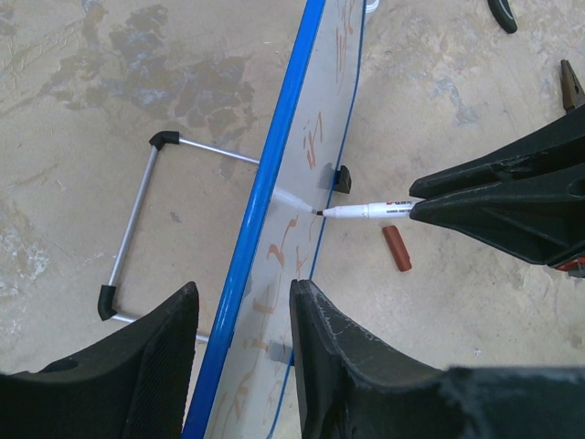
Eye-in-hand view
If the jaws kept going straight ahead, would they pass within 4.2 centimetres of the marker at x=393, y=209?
no
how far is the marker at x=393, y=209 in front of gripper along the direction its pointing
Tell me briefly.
That'd be 7.8 centimetres.
